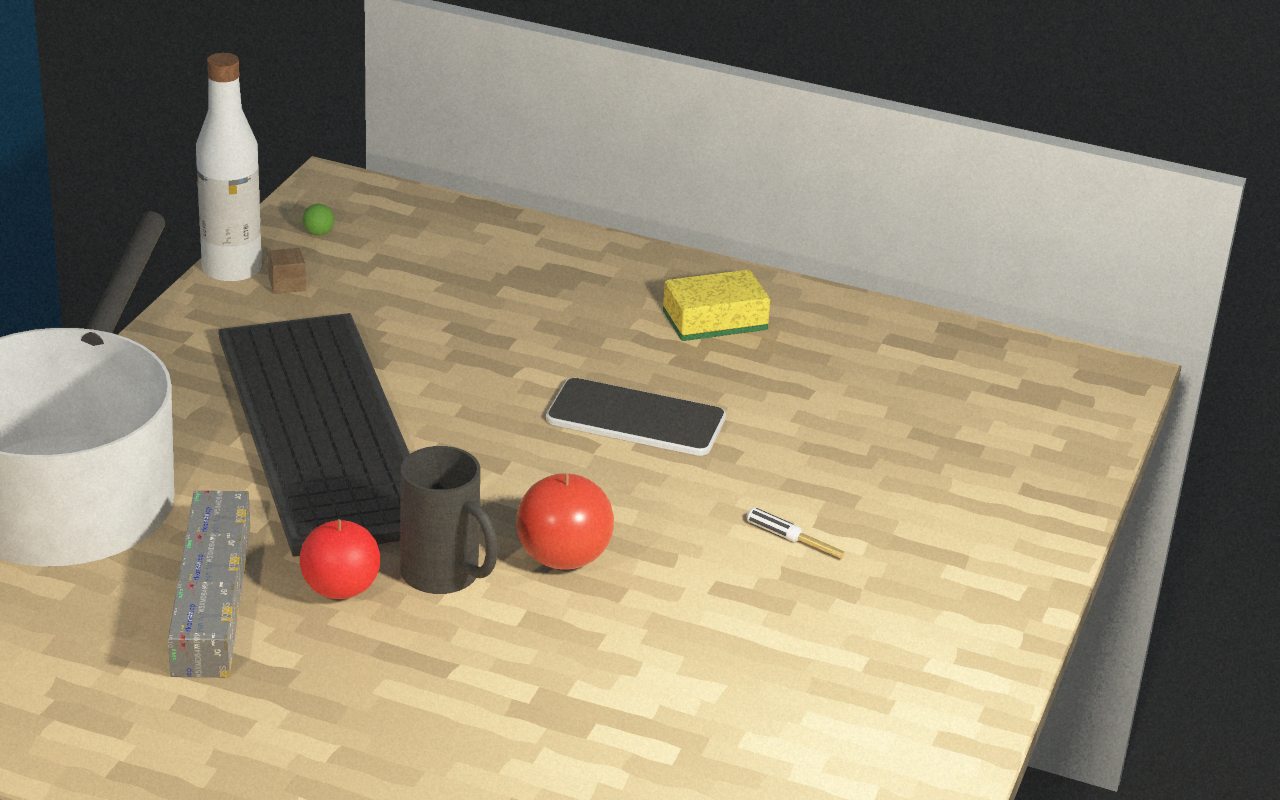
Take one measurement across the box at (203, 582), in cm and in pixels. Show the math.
Real size ≈ 5.3 cm
Edge pixels: (178, 579), (241, 588)
Apparent size = sqrt((241 - 178)^2 + (588 - 579)^2) = 64 px
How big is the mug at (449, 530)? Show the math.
Real size ≈ 12.3 cm
Edge pixels: (449, 446), (449, 592)
Apparent size = 592 - 446 = 146 px
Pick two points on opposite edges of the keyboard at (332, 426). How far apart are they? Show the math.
Real size ≈ 13.3 cm
Edge pixels: (257, 452), (389, 408)
Apparent size = sqrt((389 - 257)^2 + (452 - 408)^2) = 139 px
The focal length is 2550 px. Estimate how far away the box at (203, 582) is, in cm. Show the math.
Depth = focal length * real size / apparent size = 2550 * 5.3 / 64 = 211.2 cm
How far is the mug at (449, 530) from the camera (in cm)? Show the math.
Depth = focal length * real size / apparent size = 2550 * 12.3 / 146 = 214.8 cm
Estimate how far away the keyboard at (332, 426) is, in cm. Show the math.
Depth = focal length * real size / apparent size = 2550 * 13.3 / 139 = 244.0 cm
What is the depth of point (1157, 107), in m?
4.526
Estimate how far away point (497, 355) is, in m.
2.466
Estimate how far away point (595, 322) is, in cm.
252.6
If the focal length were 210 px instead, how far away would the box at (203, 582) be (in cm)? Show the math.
Depth = focal length * real size / apparent size = 210 * 5.3 / 64 = 17.4 cm
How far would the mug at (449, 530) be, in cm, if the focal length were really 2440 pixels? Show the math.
Depth = focal length * real size / apparent size = 2440 * 12.3 / 146 = 205.6 cm
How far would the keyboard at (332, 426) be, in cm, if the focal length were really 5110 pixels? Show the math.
Depth = focal length * real size / apparent size = 5110 * 13.3 / 139 = 488.9 cm
